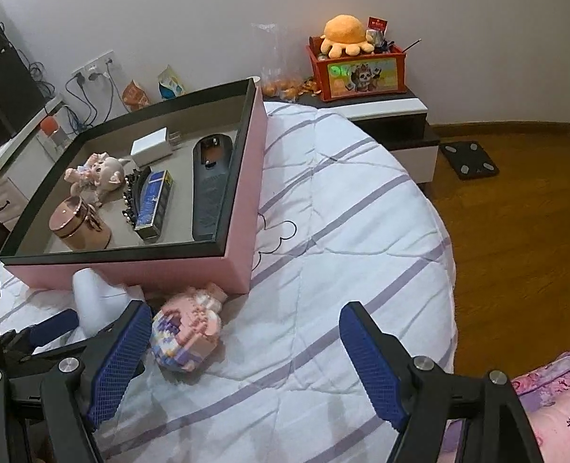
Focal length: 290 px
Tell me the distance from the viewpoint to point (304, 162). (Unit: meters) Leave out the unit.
0.275
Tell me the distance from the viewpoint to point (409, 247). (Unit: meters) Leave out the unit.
0.198
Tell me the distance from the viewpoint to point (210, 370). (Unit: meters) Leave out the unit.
0.168
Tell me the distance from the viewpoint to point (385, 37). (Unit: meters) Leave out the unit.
0.946
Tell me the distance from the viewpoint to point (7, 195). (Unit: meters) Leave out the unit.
0.736
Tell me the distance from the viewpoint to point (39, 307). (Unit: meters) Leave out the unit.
0.220
